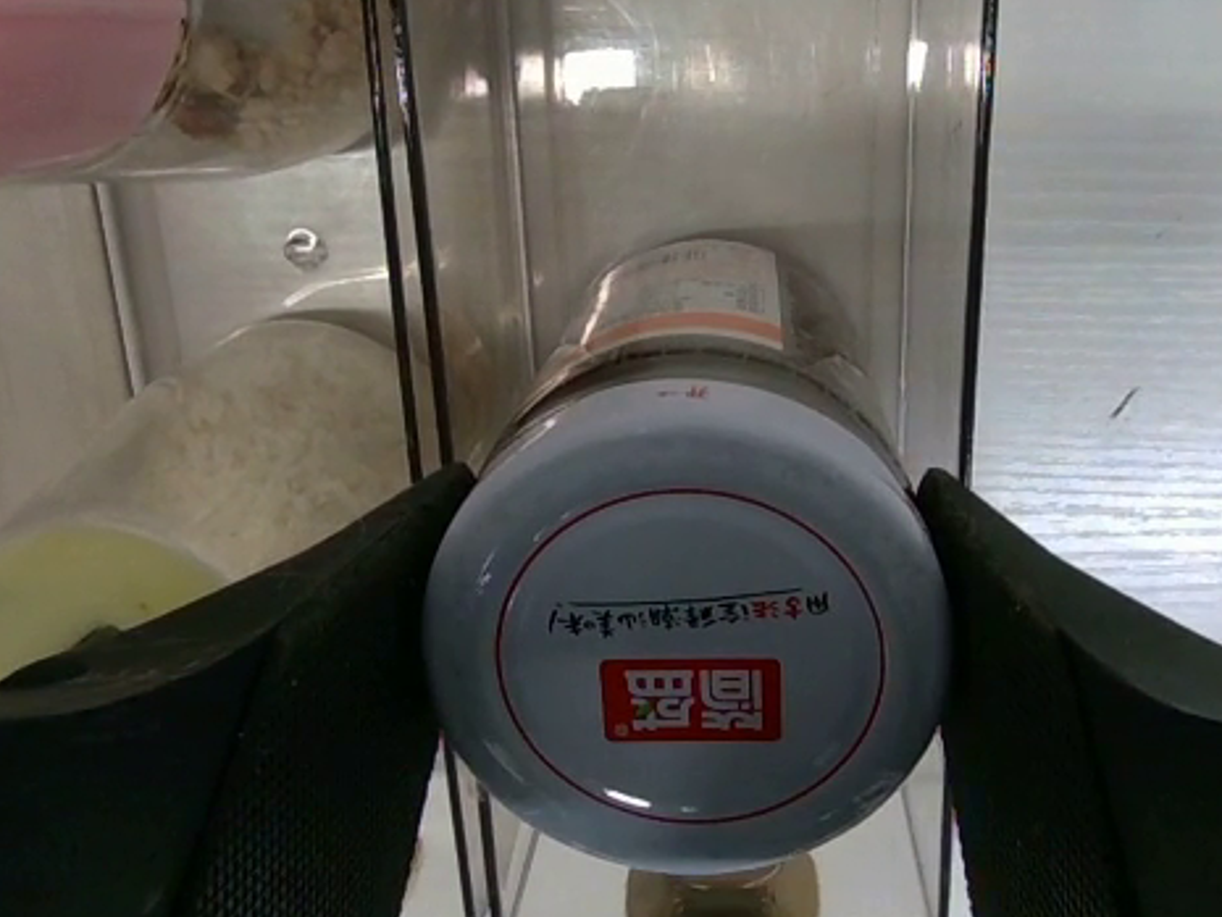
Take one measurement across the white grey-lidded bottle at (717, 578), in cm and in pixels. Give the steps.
True size ≈ 5.8 cm
Edges: (500, 448), (939, 712)
Size in pixels = √((939 - 500)² + (712 - 448)²) = 512 px
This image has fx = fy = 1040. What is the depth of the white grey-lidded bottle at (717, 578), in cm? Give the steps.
Distance from the camera = focal length × true size / size in pixels = 1040 × 5.8 / 512 = 11.8 cm
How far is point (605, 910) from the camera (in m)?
0.249
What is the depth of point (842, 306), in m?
0.202
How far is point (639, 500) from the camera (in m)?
0.110
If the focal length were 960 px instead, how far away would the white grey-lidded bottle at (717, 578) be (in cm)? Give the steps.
Distance from the camera = focal length × true size / size in pixels = 960 × 5.8 / 512 = 10.9 cm
